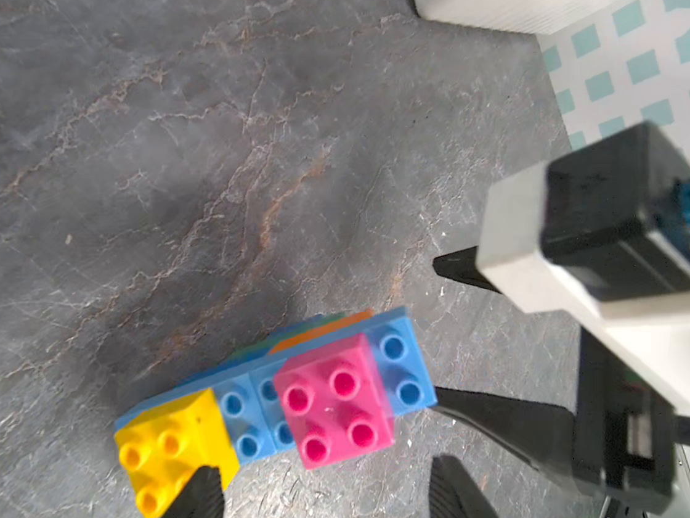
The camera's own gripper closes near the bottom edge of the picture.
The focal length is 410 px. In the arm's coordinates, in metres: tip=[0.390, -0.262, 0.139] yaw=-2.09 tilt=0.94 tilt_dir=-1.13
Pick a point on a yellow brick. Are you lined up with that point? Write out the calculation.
Yellow brick: at (166, 449)
Where the gripper would land, going straight down: (321, 491)
Gap right in the image ≈ -0.012 m
Gap up in the image ≈ 0.001 m
Image right, in the arm's axes = (cos(yaw), sin(yaw)) = (cos(-2.09), sin(-2.09)) = (-0.496, -0.868)
Image up, in the arm's axes = (-sin(yaw), cos(yaw)) = (0.868, -0.496)
Move = gap right × image right + gap up × image up = -0.012 × (-0.496, -0.868) + 0.001 × (0.868, -0.496) = (0.007, 0.010) m
Target = tip + move = (0.390, -0.262) + (0.007, 0.010) = (0.397, -0.252) m
Distance to move = √(0.007² + 0.010²) = 0.012 m
Lined up (within 0.02 m)? 0.012 < 0.02, so yes
